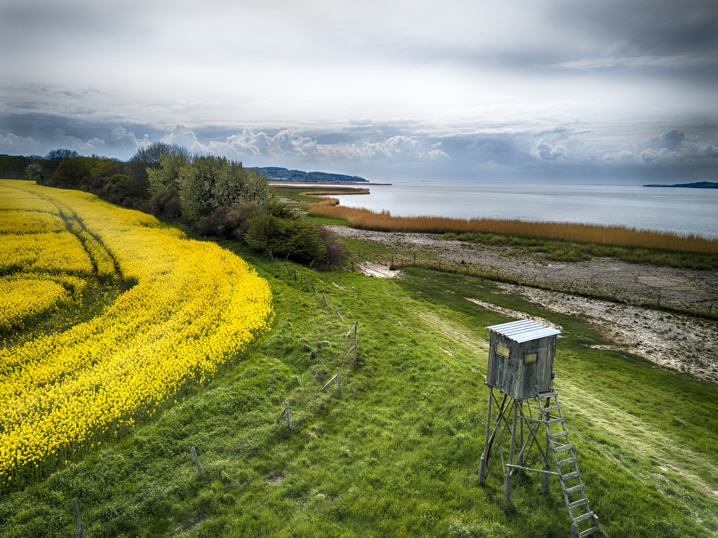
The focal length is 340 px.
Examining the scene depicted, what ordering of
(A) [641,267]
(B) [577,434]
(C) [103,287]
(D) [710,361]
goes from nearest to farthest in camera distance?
(B) [577,434]
(D) [710,361]
(C) [103,287]
(A) [641,267]

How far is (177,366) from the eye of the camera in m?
13.5

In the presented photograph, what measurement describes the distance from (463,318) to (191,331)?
1766cm

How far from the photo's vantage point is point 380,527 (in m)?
7.93

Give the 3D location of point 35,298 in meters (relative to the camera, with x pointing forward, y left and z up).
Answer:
(18.86, 17.80, -1.64)

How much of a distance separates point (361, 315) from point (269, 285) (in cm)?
759

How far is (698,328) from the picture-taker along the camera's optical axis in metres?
24.2

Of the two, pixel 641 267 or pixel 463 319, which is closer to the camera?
pixel 463 319

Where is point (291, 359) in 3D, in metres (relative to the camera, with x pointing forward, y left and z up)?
(15.51, 3.03, -4.12)

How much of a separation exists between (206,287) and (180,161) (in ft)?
159

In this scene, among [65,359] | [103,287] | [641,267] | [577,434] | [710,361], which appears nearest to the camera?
[577,434]

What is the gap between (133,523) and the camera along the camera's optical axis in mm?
7867

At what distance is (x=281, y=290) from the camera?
23981mm

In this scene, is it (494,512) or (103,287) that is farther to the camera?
(103,287)

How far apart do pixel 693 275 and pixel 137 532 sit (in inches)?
2000

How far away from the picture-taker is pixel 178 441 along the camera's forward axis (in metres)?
10.3

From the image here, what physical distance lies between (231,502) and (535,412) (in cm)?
1016

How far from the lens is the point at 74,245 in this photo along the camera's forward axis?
3056 cm

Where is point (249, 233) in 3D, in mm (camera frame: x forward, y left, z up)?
(35087, 11248, 3594)

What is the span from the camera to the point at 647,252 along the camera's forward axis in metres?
44.6

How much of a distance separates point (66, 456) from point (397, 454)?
935 cm

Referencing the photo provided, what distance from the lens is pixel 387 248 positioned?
47565 mm

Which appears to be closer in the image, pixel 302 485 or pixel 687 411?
pixel 302 485
